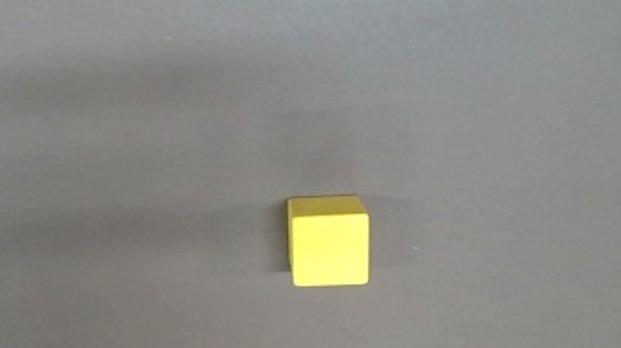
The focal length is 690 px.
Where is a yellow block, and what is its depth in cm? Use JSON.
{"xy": [328, 242], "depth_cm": 44.9}
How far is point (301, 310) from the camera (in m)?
0.511
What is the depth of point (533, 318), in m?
0.506
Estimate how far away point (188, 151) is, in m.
0.483
